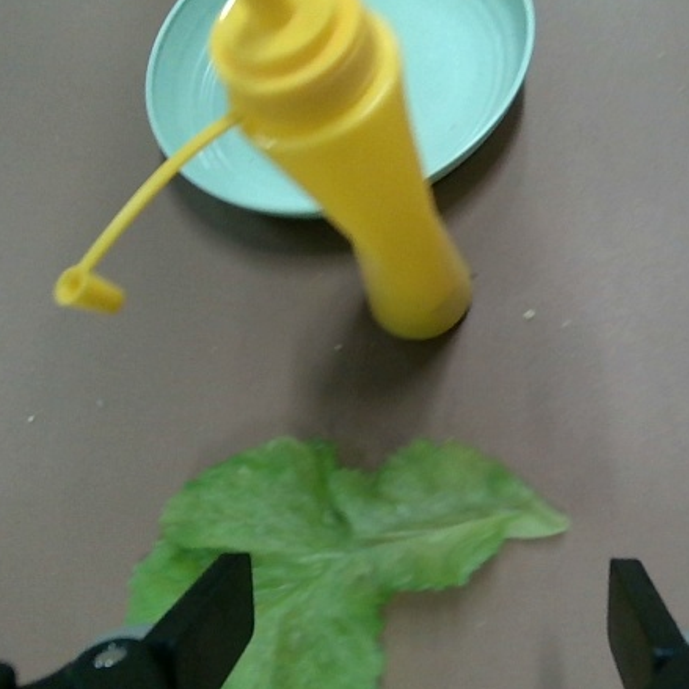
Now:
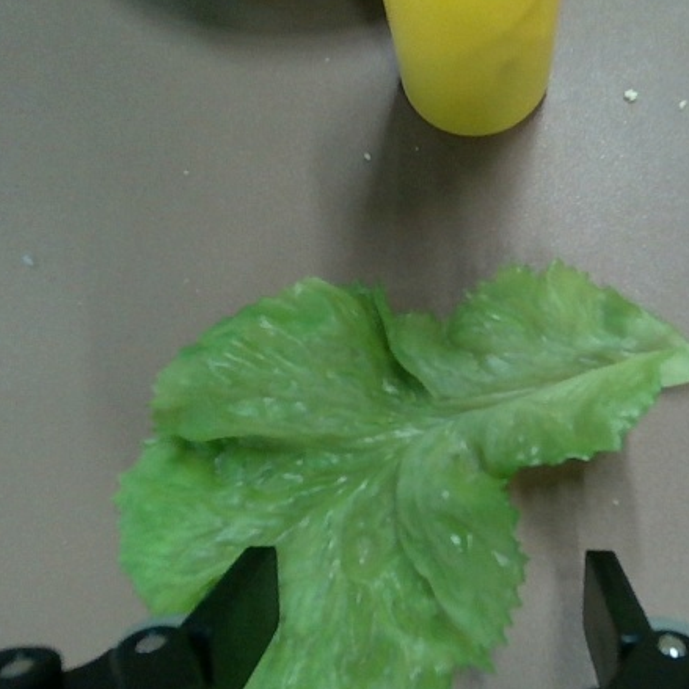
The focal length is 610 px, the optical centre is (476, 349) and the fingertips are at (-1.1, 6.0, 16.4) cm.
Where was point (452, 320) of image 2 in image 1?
[378, 475]
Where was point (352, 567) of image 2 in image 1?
[282, 652]
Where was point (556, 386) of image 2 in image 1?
[439, 532]
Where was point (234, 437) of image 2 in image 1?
[212, 547]
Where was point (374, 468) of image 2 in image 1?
[307, 579]
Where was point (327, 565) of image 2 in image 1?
[264, 649]
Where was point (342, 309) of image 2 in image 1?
[299, 463]
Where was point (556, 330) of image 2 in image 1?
[448, 489]
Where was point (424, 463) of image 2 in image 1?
[335, 580]
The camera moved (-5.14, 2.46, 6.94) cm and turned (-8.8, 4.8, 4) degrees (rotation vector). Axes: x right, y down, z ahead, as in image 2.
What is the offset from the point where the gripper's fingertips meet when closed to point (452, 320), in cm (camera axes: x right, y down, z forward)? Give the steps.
In image 1: (378, 475)
Lens distortion: small
Without the rotation = (378, 475) rotated by (8.8, -4.8, -4) degrees = (333, 389)
Disparity in x = 333 - 452 = -119 px
Pixels from centre = 333 - 476 = -143 px
Depth = (focal length * move right - pixels from centre * move ahead) / disparity = (610 * (-5.14) - (-143) * 6.94) / (-119) = (-3135.4 - (-992.42)) / (-119) = -2142.98 / (-119) = 18.0 cm
Right of the camera = (x - centre x) * depth / focal length = (452 - 476) * 18.0 / 610 = -0.7 cm
Down from the camera = (y - centre y) * depth / focal length = (320 - 349) * 18.0 / 610 = -0.9 cm
From the fingertips = (right, down, depth) - fingertips = (-0.7, -0.9, 18.0) - (-1.1, 6.0, 16.4) = (0.4, -6.9, 1.6) cm
Between the fingers? no
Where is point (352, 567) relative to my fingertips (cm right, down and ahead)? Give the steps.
In image 1: (282, 652)
Lens distortion: small
Without the rotation = (282, 652) rotated by (8.8, -4.8, -4) degrees = (256, 563)
Disparity in x = 256 - 352 = -96 px
Pixels from centre = 256 - 476 = -220 px
Depth = (focal length * move right - pixels from centre * move ahead) / disparity = (610 * (-5.14) - (-220) * 6.94) / (-96) = (-3135.4 - (-1526.8)) / (-96) = -1608.6 / (-96) = 16.8 cm
Right of the camera = (x - centre x) * depth / focal length = (352 - 476) * 16.8 / 610 = -3.4 cm
Down from the camera = (y - centre y) * depth / focal length = (567 - 349) * 16.8 / 610 = 6.0 cm
From the fingertips = (right, down, depth) - fingertips = (-3.4, 6.0, 16.8) - (-1.1, 6.0, 16.4) = (-2.3, 0.0, 0.4) cm
Between the fingers? maybe
